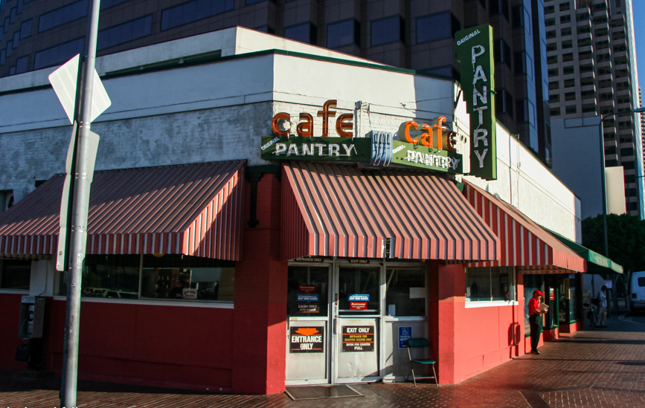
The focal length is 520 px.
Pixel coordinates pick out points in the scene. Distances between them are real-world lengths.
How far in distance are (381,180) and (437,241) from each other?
1.79 meters

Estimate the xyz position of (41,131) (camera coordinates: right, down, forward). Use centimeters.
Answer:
(-626, -162, 1178)

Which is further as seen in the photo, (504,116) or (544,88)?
(544,88)

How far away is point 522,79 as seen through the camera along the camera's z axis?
3726 centimetres

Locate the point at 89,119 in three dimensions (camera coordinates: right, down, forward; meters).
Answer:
(-3.40, -1.24, 7.72)

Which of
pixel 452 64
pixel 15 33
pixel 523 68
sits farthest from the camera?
pixel 15 33

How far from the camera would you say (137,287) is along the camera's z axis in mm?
10003

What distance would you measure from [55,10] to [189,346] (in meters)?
41.1

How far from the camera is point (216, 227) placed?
8.76m

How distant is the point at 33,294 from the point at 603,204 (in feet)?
80.8

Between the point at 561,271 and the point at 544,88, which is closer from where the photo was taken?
the point at 561,271

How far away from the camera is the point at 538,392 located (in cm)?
915

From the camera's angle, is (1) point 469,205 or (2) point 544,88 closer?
(1) point 469,205

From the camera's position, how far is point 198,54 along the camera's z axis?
42.8ft

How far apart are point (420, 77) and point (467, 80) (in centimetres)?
99

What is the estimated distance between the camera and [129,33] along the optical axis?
3749 cm

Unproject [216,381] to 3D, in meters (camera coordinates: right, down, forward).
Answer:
(-1.83, 3.09, 9.11)

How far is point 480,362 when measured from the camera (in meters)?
11.1

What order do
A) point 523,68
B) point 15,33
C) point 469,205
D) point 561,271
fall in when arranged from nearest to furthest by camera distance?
point 469,205 → point 561,271 → point 523,68 → point 15,33

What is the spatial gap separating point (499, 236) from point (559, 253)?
115 cm

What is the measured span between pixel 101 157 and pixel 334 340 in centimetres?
618

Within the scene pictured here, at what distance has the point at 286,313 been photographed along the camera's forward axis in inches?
364

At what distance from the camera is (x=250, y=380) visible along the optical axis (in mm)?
8885
